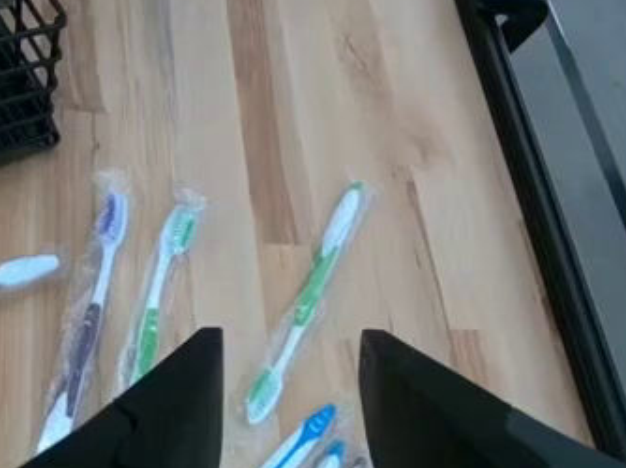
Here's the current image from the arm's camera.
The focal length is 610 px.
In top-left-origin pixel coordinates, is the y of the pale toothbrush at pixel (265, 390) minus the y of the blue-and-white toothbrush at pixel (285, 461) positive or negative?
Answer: Negative.
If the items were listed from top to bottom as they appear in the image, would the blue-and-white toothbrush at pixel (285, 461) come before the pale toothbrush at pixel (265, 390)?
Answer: No.
